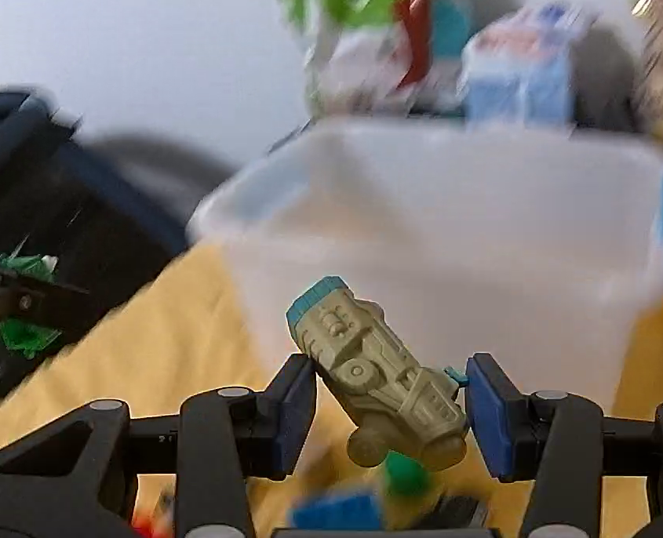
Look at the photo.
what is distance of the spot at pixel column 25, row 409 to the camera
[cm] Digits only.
41.8
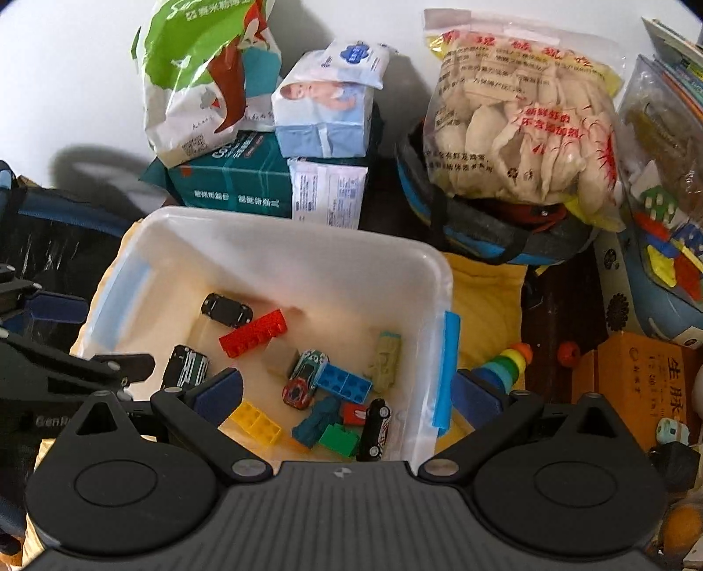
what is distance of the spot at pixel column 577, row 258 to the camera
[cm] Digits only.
41.8
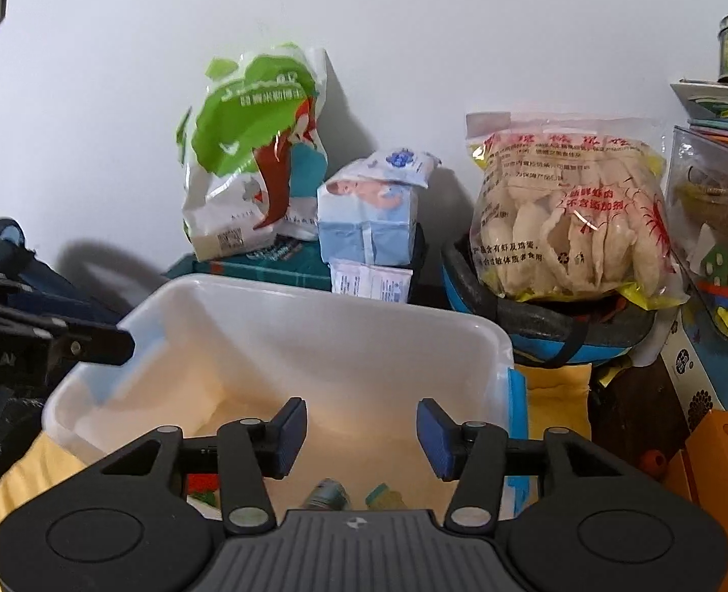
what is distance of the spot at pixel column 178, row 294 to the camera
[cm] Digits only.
29.1
